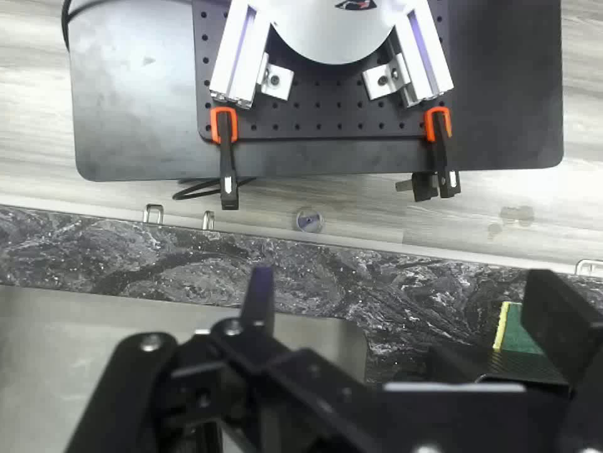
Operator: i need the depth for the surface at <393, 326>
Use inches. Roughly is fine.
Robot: From the viewpoint of this photo, the surface at <393, 326> is 22 inches away.
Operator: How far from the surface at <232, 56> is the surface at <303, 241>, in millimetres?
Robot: The surface at <232, 56> lies at a distance from the surface at <303, 241> of about 226 millimetres.
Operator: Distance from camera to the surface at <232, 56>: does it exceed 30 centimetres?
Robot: yes
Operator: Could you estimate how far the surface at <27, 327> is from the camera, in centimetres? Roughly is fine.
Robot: The distance from the camera to the surface at <27, 327> is 64 centimetres.
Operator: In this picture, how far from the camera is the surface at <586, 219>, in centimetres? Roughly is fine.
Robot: In this image, the depth of the surface at <586, 219> is roughly 157 centimetres.
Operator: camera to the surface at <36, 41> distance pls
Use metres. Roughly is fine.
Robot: Looking through the camera, the surface at <36, 41> is about 1.03 metres away.
